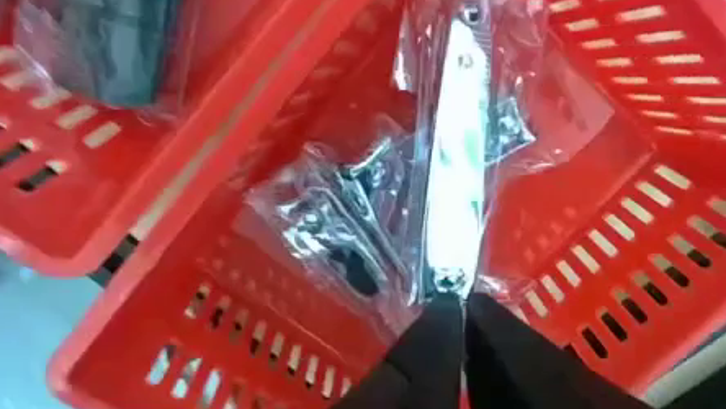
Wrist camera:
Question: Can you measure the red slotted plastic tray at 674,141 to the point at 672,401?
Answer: 11.1 centimetres

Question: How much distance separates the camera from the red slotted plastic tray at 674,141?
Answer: 14.2 centimetres

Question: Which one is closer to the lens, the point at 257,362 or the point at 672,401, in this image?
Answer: the point at 257,362

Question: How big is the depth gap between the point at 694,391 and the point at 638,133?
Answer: 3.4 centimetres

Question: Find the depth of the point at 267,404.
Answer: 15.2 centimetres

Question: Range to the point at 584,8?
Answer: 12.4 centimetres

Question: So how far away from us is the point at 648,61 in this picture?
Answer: 12.1 centimetres

